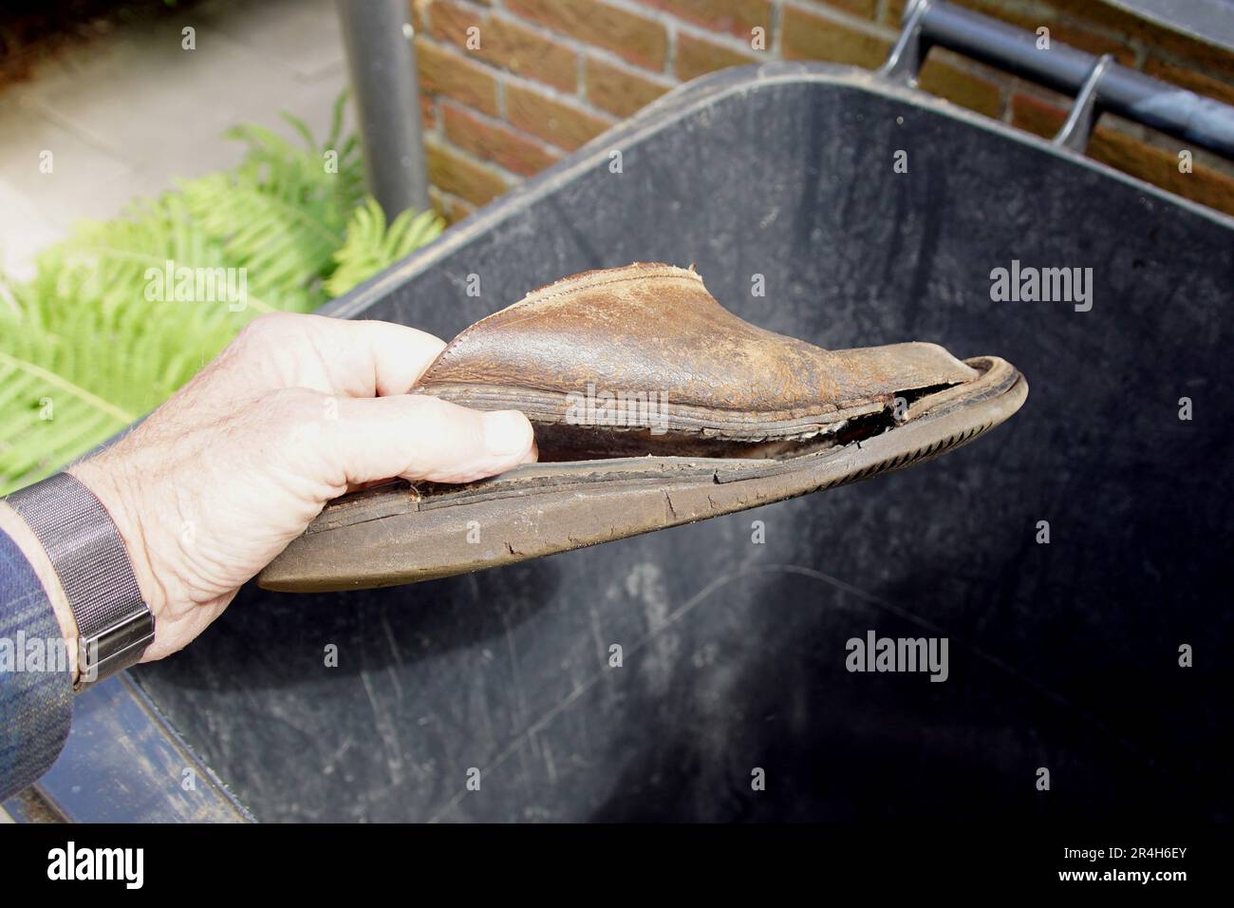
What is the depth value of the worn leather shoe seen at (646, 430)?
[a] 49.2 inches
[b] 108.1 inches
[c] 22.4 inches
[c]
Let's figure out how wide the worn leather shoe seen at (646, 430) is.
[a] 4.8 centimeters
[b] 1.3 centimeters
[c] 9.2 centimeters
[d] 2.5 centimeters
[c]
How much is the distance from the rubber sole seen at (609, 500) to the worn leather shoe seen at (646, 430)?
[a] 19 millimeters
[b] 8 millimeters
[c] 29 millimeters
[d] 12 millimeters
[c]
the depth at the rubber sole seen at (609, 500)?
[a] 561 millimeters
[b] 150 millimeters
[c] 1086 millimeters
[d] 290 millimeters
[a]
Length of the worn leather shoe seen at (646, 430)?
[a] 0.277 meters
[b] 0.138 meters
[a]
